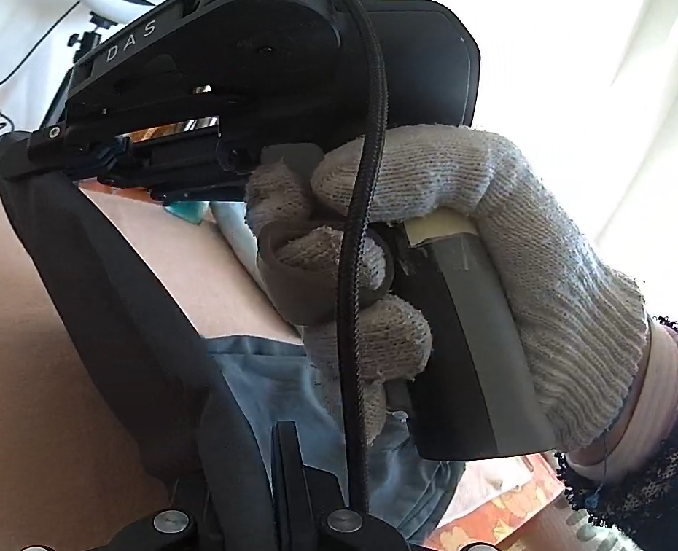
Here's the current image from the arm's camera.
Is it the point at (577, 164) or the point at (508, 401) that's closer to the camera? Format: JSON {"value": "point at (508, 401)"}
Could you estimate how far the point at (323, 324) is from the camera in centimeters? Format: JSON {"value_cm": 13.6}
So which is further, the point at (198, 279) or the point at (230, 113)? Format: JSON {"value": "point at (198, 279)"}
